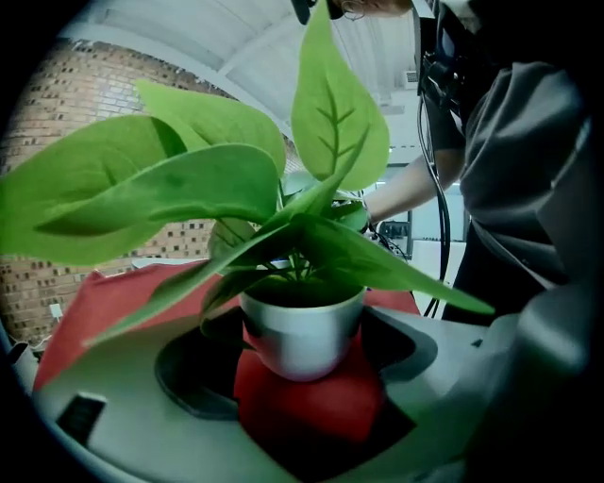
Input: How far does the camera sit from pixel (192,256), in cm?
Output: 132.5
